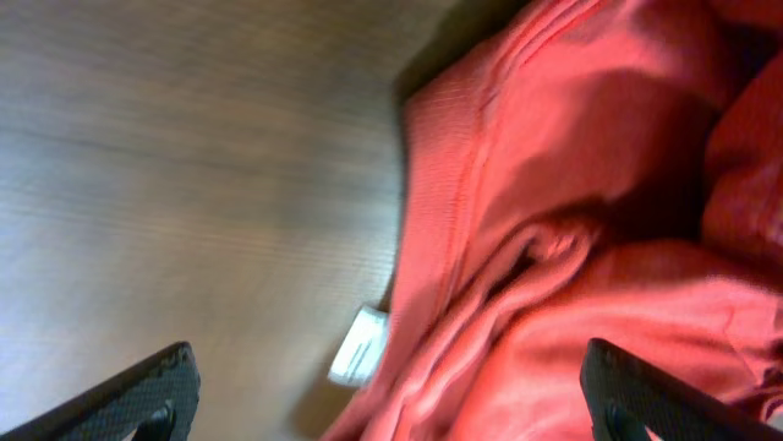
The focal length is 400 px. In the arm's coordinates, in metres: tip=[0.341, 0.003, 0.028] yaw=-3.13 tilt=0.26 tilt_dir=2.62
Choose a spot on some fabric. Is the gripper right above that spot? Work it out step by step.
Fabric: at (569, 245)
Where the gripper would land: (362, 260)
Error right in the image ≈ 0.067 m
Error up in the image ≈ 0.003 m
Image right, in the arm's axes = (cos(yaw), sin(yaw)) = (cos(-3.13), sin(-3.13)) = (-1.000, -0.012)
Image up, in the arm's axes = (-sin(yaw), cos(yaw)) = (0.012, -1.000)
Move = error right * image right + error up * image up = 0.067 * (-1.000, -0.012) + 0.003 * (0.012, -1.000) = (-0.067, -0.004) m
Target = tip + move = (0.341, 0.003) + (-0.067, -0.004) = (0.274, -0.001) m
Length of the move = sqrt((-0.067)^2 + (-0.004)^2) = 0.067 m
Lined up (within 0.02 m)? 0.067 >= 0.02, so no
